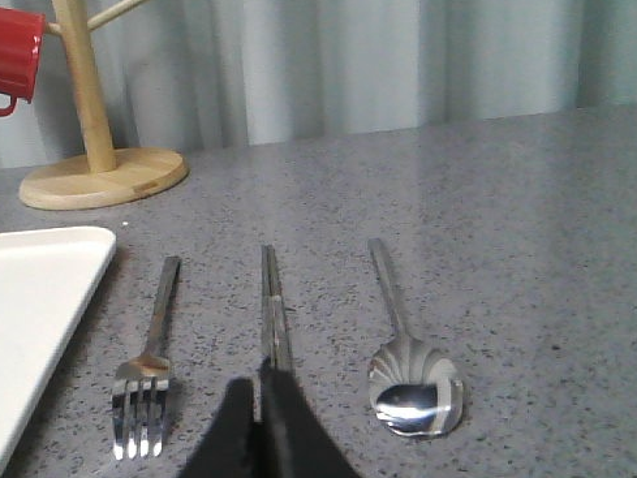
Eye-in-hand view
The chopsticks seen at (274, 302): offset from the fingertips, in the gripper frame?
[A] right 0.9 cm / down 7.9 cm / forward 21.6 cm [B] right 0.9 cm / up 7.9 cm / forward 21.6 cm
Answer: A
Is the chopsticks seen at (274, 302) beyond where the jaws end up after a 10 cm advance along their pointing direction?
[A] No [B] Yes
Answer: B
